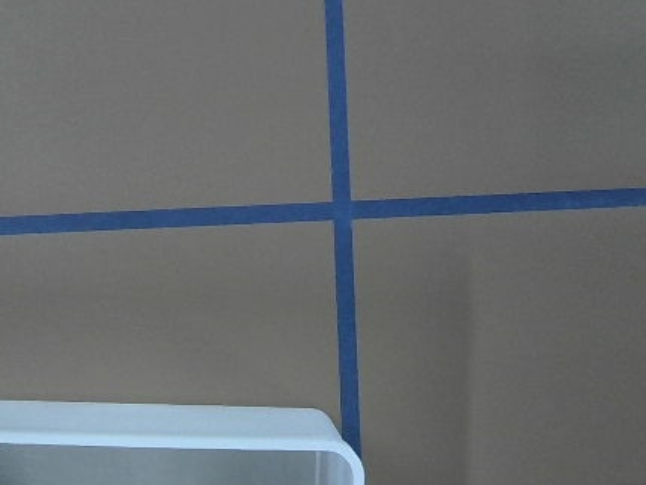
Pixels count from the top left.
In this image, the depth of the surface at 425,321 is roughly 0.38 m.
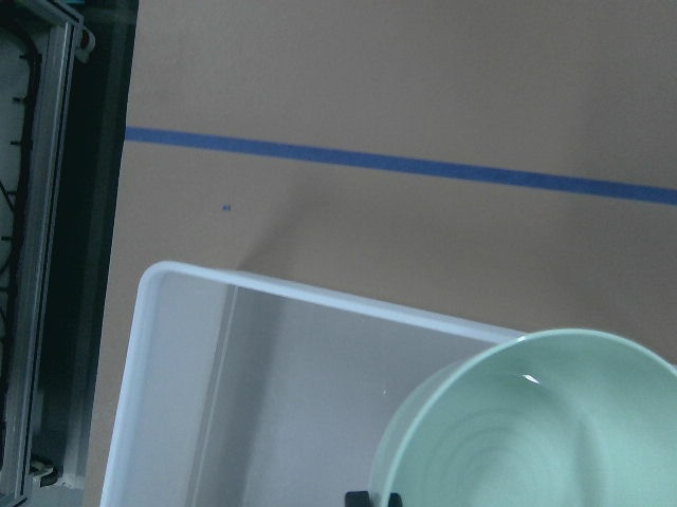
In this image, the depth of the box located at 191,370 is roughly 0.33 m.
